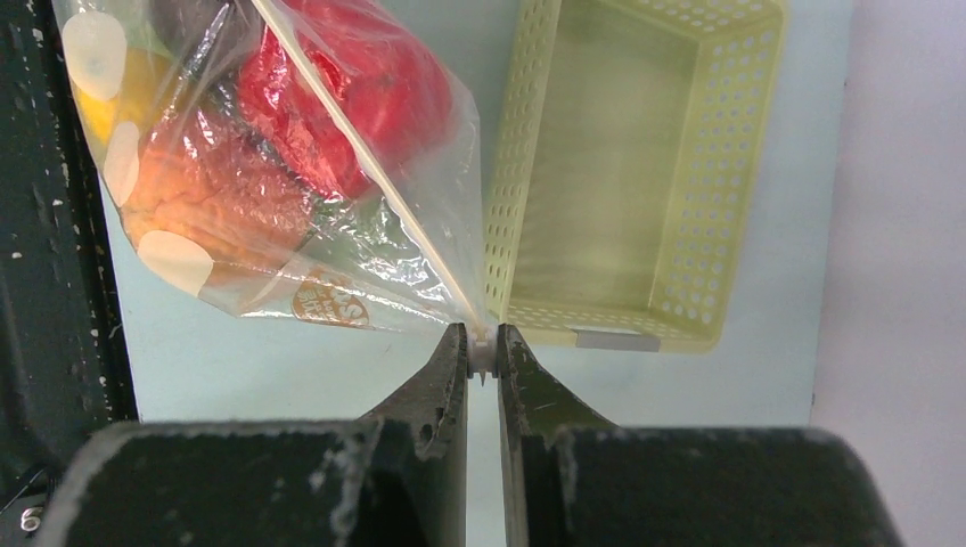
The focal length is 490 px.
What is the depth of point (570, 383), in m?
0.47
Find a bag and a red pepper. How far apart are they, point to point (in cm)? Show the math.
Bag: at (279, 120), depth ≈ 16.4 cm
Red pepper: at (384, 74), depth ≈ 15.9 cm
Gap in the image plane ≈ 3.9 cm
Depth gap = 16.4 − 15.9 = 0.5 cm
Distance = √(gap in the image plane² + depth gap²) = √(3.9² + 0.5²) = 3.9 cm
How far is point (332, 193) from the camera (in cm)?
16.5
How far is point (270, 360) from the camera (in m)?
0.36
